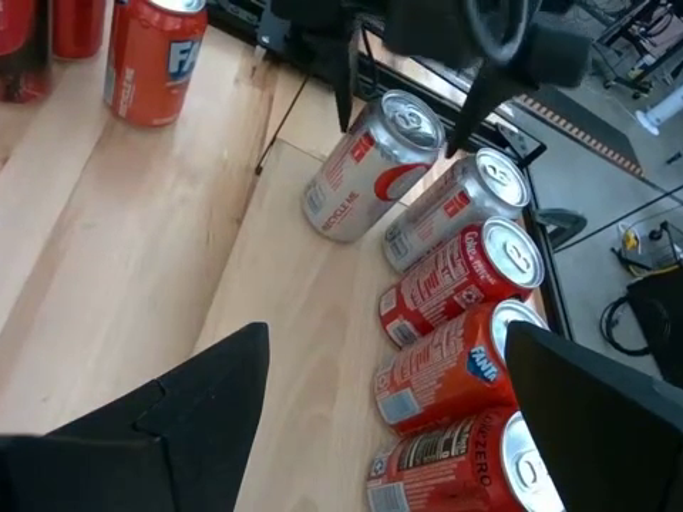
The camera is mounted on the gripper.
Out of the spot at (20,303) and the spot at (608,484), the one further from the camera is the spot at (20,303).
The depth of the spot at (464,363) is 0.262 m.
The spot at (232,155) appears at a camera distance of 0.450 m.
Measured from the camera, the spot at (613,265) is 2.455 m away.
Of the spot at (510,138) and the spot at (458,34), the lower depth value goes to the spot at (458,34).
